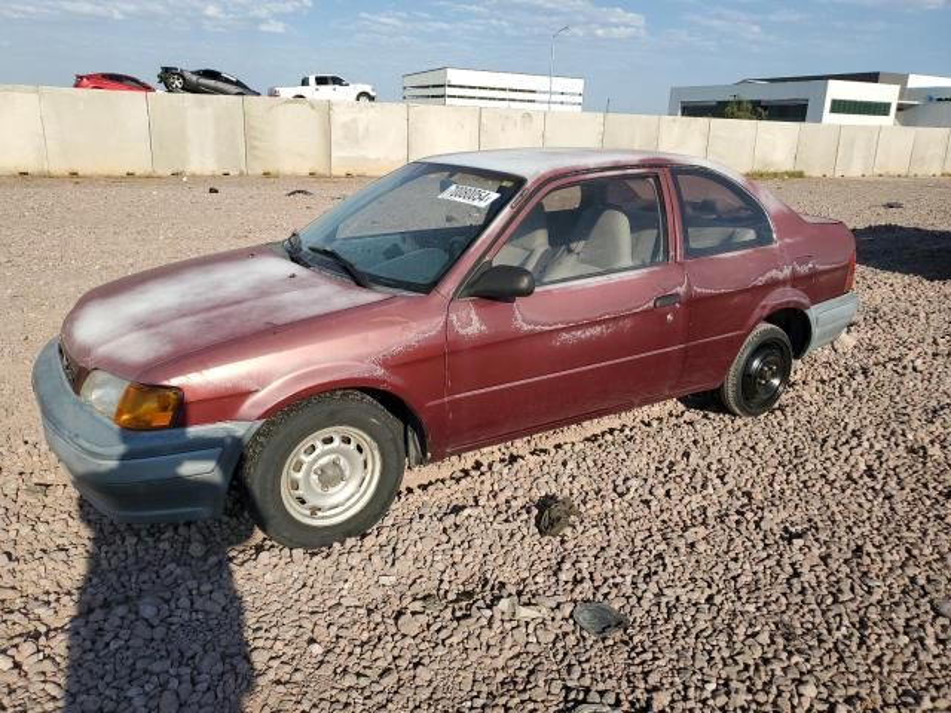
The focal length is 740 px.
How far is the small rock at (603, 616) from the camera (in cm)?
288.1
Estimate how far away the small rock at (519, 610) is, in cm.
290.0
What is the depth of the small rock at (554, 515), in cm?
353.1
